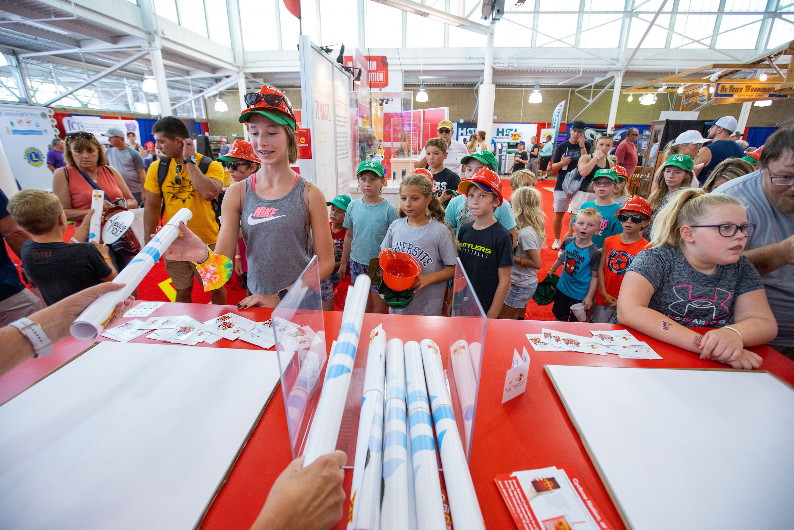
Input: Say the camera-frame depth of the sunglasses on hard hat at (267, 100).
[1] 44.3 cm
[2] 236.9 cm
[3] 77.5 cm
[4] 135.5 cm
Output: [4]
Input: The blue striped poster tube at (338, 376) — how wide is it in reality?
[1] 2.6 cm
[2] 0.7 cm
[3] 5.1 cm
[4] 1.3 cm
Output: [3]
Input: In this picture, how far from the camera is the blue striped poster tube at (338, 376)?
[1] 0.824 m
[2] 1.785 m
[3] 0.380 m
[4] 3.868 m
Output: [1]
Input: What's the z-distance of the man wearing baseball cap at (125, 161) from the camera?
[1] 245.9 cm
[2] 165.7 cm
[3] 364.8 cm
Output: [3]
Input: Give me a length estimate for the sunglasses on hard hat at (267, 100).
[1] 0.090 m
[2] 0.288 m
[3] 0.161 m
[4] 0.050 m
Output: [3]
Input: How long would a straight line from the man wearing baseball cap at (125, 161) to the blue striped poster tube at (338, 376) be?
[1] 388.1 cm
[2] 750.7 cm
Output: [1]
